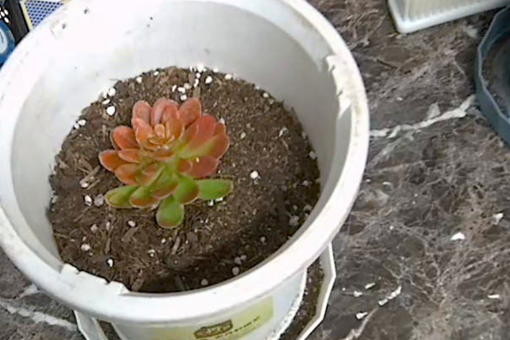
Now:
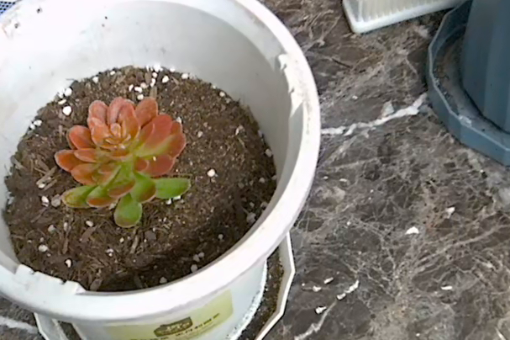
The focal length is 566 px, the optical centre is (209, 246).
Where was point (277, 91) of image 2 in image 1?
[324, 92]
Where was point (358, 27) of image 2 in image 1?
[404, 27]
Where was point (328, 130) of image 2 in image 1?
[373, 133]
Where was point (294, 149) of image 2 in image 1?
[341, 151]
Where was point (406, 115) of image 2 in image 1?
[453, 118]
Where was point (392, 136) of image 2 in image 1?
[438, 139]
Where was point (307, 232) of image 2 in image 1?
[348, 236]
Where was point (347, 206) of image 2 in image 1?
[390, 210]
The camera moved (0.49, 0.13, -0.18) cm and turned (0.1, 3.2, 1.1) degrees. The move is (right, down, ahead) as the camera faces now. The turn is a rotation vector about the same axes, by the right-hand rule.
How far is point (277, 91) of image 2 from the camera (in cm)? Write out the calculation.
Same point in image 1: (324, 92)
Lens distortion: small, but non-square pixels can throw off triangulation
Depth by eye ≈ 25.5 cm
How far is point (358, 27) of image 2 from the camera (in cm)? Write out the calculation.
Same point in image 1: (404, 27)
Lens distortion: small, but non-square pixels can throw off triangulation
Depth by eye ≈ 42.1 cm
